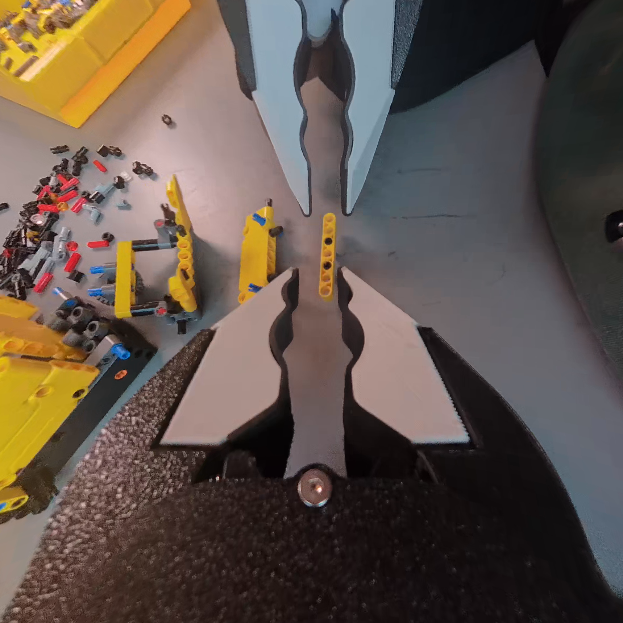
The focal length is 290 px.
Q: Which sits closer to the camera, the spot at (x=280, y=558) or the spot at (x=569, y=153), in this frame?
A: The spot at (x=280, y=558)
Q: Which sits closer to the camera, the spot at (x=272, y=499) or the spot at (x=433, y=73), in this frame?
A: The spot at (x=272, y=499)
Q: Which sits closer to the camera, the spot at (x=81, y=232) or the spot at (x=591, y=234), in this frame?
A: The spot at (x=591, y=234)
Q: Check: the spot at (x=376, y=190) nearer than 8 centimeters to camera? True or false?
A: False
